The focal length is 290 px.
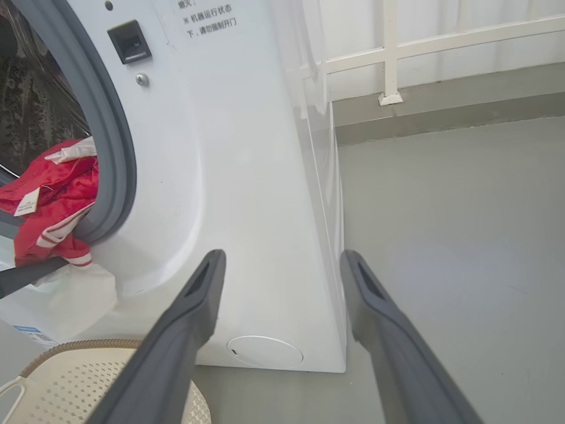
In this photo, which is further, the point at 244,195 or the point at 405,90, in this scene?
the point at 405,90

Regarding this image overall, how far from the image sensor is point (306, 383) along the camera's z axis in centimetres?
41.5

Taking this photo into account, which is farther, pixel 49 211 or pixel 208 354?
pixel 208 354

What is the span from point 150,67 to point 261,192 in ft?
0.355

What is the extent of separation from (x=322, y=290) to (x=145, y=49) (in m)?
0.237

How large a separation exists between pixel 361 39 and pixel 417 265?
63.8 centimetres

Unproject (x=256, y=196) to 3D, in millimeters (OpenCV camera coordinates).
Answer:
(-19, -11, 211)

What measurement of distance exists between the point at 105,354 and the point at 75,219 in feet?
0.786

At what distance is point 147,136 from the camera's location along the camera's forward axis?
8.32 inches

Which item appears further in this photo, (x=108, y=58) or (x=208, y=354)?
(x=208, y=354)

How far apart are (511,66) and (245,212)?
1113 millimetres

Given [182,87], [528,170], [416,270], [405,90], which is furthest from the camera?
[405,90]

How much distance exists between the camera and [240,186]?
20.7cm

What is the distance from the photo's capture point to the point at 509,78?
866 millimetres

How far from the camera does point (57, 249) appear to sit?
0.285 metres

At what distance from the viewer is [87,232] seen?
0.297 meters

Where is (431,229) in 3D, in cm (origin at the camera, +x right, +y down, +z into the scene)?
(30.6, 3.7, 59.3)

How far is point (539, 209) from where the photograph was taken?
1.855 feet

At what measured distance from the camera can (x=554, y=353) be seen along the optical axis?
0.372 m

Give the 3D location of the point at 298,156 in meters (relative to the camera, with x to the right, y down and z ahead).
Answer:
(0.010, -0.036, 0.186)

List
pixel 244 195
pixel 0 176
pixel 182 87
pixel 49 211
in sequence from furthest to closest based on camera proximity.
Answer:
pixel 0 176, pixel 49 211, pixel 244 195, pixel 182 87

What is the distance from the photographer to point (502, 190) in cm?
63.3

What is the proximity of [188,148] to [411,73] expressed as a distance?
3.163 ft
